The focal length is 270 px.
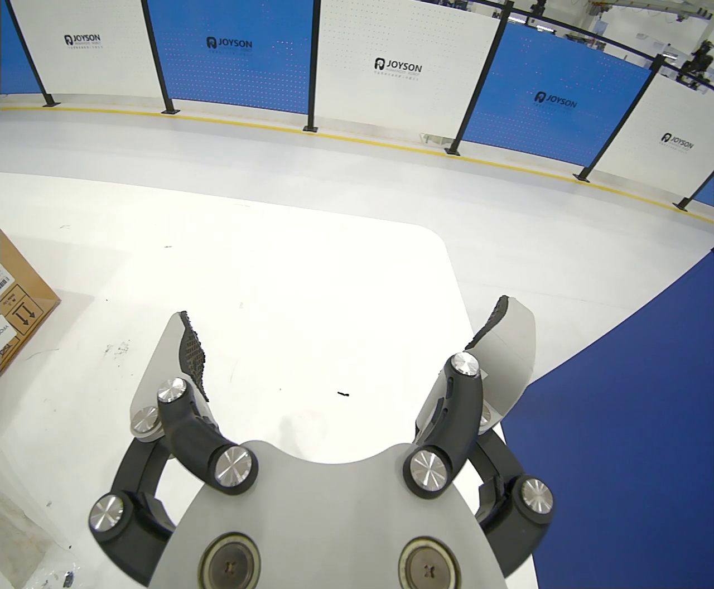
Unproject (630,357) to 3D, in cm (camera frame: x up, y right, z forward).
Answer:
(-13.4, 54.7, 46.5)

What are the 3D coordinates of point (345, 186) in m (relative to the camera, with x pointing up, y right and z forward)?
(0.710, -0.002, 1.884)

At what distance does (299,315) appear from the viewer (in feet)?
1.109

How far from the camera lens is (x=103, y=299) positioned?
0.318 m

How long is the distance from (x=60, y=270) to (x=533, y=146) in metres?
3.392

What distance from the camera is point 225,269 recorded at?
37.2cm

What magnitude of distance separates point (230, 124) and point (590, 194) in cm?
347.4

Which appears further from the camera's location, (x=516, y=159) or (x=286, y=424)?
(x=516, y=159)

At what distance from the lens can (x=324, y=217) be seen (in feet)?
1.562

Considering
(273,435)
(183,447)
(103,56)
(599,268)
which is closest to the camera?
(183,447)

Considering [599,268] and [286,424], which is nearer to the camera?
[286,424]

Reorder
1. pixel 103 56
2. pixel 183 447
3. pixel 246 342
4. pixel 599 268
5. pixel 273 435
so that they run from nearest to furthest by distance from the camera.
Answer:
pixel 183 447 → pixel 273 435 → pixel 246 342 → pixel 599 268 → pixel 103 56

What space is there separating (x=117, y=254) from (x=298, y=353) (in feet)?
0.972

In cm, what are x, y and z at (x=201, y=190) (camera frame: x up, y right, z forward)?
(59.9, -89.1, 165.3)

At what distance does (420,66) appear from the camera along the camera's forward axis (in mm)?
2113

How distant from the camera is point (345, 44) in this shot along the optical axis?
204.4cm

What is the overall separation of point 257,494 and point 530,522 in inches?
2.85

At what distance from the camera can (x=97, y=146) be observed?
74.10 inches

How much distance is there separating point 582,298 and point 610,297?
9.60 inches

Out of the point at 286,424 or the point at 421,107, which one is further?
the point at 421,107

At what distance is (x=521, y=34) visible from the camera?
190.6cm

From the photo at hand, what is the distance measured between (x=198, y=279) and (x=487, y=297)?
4.449 ft

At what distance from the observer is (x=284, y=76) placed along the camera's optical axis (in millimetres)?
2231
